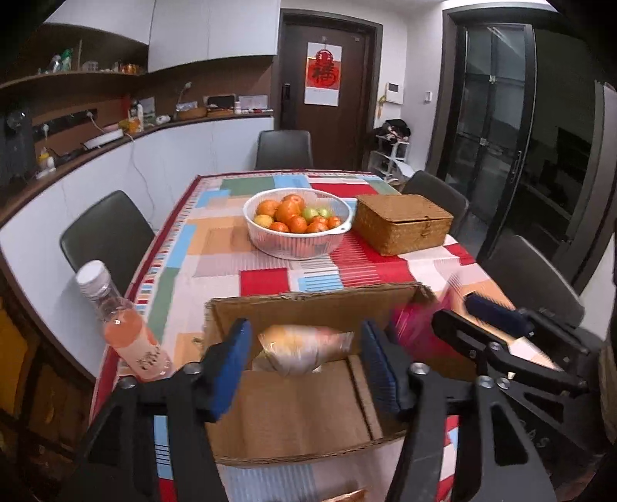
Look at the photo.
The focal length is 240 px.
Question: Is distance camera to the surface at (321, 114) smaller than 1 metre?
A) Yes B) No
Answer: B) No

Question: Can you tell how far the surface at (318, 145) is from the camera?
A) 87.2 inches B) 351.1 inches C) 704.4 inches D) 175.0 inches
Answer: A) 87.2 inches

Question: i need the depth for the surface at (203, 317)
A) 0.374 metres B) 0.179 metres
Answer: A) 0.374 metres

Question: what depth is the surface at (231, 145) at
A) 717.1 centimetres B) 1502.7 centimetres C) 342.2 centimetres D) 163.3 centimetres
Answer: D) 163.3 centimetres

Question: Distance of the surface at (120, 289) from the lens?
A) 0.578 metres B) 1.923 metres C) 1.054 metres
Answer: A) 0.578 metres

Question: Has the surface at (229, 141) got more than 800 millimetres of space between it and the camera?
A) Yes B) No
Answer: A) Yes

